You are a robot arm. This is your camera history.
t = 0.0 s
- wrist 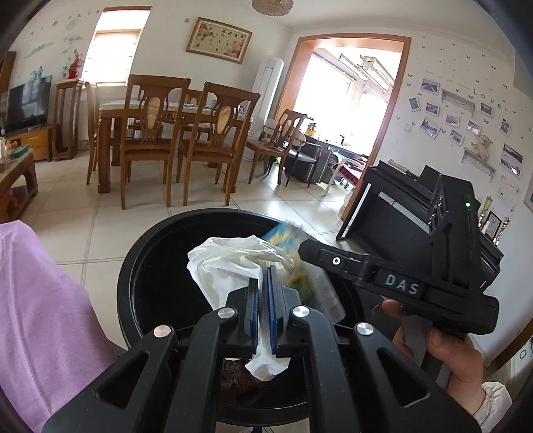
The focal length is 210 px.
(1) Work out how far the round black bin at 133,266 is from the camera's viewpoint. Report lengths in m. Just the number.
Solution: 0.172
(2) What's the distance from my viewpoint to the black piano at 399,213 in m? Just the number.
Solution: 1.520
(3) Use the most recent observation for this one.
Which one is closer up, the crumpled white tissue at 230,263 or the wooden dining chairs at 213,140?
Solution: crumpled white tissue
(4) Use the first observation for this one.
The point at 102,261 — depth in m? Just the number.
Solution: 0.919
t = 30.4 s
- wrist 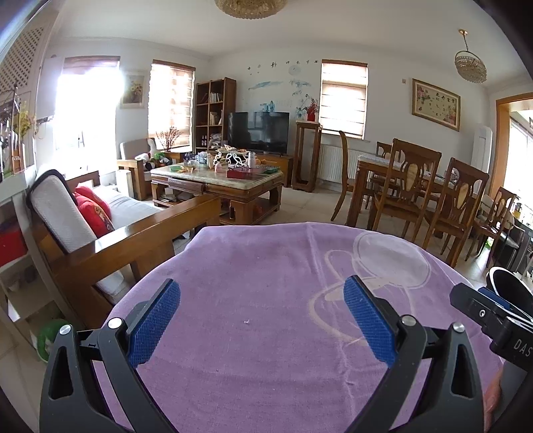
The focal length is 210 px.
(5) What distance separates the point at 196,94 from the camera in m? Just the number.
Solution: 3.645
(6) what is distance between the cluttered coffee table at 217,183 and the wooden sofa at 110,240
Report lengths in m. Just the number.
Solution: 1.272
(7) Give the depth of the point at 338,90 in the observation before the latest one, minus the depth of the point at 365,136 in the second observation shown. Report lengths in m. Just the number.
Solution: 0.615
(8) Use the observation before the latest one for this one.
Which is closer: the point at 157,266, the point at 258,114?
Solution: point at 157,266
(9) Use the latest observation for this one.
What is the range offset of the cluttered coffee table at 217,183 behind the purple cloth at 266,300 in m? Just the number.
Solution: 1.538
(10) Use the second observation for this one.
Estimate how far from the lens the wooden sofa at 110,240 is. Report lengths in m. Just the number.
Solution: 0.591
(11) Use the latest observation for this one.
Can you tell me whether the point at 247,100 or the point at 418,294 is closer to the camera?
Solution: point at 418,294
